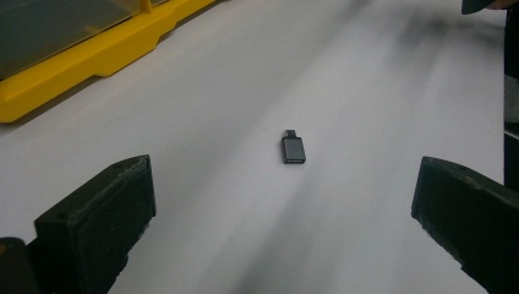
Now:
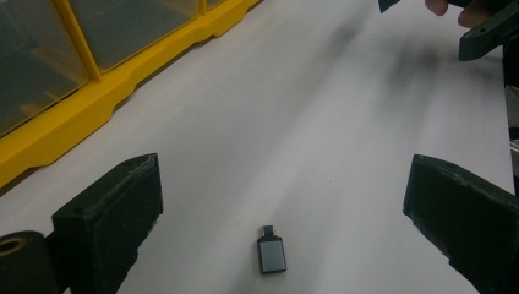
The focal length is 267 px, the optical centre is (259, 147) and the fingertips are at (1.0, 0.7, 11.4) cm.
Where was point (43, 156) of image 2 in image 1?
[104, 67]
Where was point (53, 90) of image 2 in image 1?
[112, 13]
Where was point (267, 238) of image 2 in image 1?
[290, 137]
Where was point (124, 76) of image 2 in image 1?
[169, 10]
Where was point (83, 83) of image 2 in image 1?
[136, 12]
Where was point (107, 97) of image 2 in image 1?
[154, 26]
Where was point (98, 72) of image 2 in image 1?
[149, 5]
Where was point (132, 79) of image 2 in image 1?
[176, 14]
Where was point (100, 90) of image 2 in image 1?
[150, 19]
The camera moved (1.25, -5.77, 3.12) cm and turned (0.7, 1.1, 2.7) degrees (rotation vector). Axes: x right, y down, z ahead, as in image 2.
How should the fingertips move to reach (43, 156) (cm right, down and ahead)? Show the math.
Same point in image 1: (104, 67)
Lens distortion: small
With the camera's turn undone = (104, 67) rotated by (-0.7, -1.1, -2.7) degrees = (94, 77)
Disparity in y = 77 − 156 = -79 px
Pixels from centre = 77 − 147 = -70 px
Depth = (focal length × move down − pixels from centre × move ahead) / disparity = (267 × (-5.77) − (-70) × 3.12) / (-79) = (-1540.59 − (-218.4)) / (-79) = -1322.19 / (-79) = 16.7 cm
Right of the camera ≈ -13.7 cm
Down from the camera ≈ 0.6 cm
From the fingertips = (right, down, depth) − fingertips = (-13.7, 0.6, 16.7) − (1.0, 0.7, 11.4) = (-14.7, -0.1, 5.3) cm
Between the fingers? no
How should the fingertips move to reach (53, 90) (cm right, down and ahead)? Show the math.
Same point in image 1: (112, 13)
Lens distortion: small
With the camera's turn undone = (112, 13) rotated by (-0.7, -1.1, -2.7) degrees = (100, 23)
Disparity in y = 23 − 90 = -67 px
Pixels from centre = 23 − 147 = -124 px
Depth = (focal length × move down − pixels from centre × move ahead) / disparity = (267 × (-5.77) − (-124) × 3.12) / (-67) = (-1540.59 − (-386.88)) / (-67) = -1153.71 / (-67) = 17.2 cm
Right of the camera ≈ -13.5 cm
Down from the camera ≈ -3.7 cm
From the fingertips = (right, down, depth) − fingertips = (-13.5, -3.7, 17.2) − (1.0, 0.7, 11.4) = (-14.5, -4.4, 5.8) cm
Between the fingers? no
